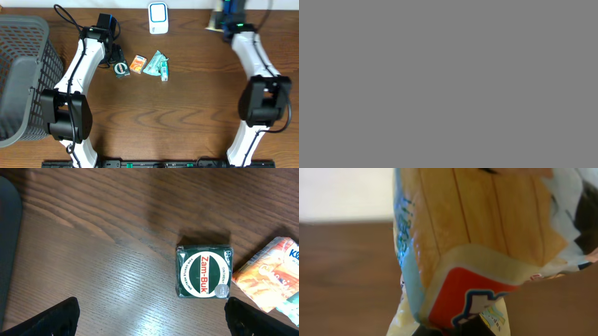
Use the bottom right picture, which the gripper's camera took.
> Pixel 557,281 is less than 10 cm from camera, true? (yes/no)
No
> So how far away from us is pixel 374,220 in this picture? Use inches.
Around 11.0 in
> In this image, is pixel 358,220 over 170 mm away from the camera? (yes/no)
Yes
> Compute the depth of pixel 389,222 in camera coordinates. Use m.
Around 0.282 m
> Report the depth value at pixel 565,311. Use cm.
Around 26.7 cm
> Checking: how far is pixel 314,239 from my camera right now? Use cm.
Around 25.1 cm
